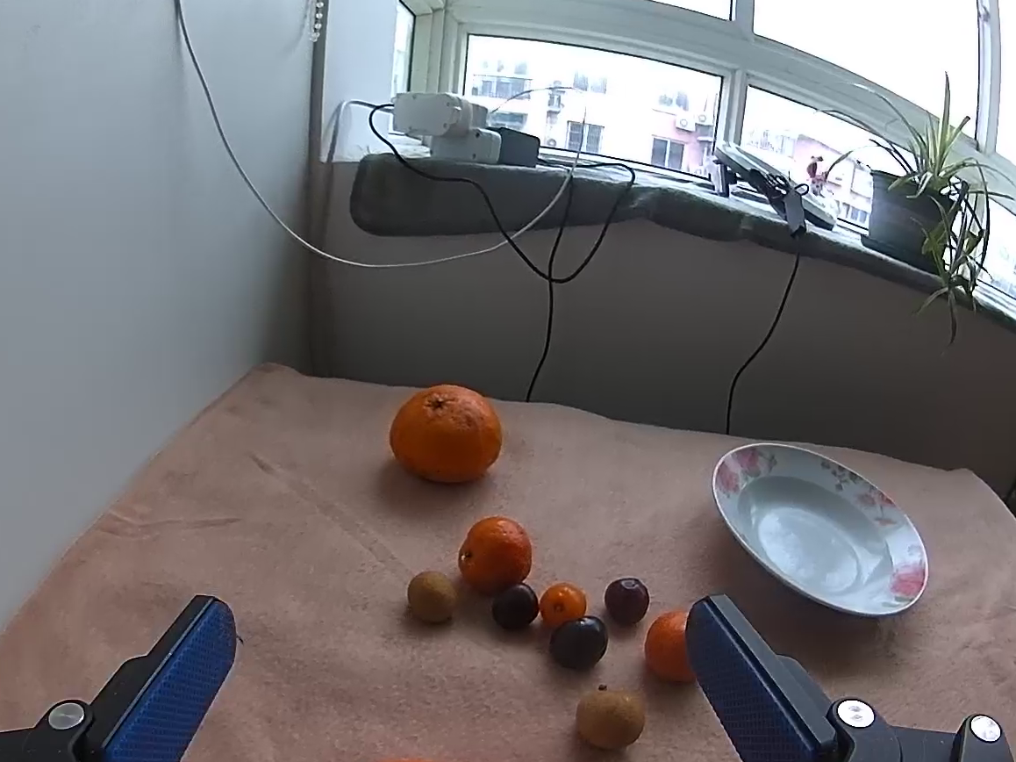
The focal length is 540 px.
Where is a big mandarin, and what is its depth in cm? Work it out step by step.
Pixel: (493, 558)
Edge pixels: (460, 570), (528, 537)
Apparent span = √((528 - 460)² + (570 - 537)²) = 76 px
Actual span ≈ 3.9 cm
Depth = focal length · actual span / apparent span = 540 · 3.9 / 76 = 27.7 cm
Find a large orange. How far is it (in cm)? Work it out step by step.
Pixel: (444, 435)
Edge pixels: (389, 433), (501, 433)
Apparent span = 501 - 389 = 112 px
Actual span ≈ 7.3 cm
Depth = focal length · actual span / apparent span = 540 · 7.3 / 112 = 35.2 cm
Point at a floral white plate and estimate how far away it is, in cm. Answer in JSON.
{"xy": [804, 515], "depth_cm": 34.2}
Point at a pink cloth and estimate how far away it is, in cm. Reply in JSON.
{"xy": [278, 507], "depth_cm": 32.5}
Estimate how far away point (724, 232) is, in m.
0.487
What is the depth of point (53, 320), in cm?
22.1
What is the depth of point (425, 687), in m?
0.226
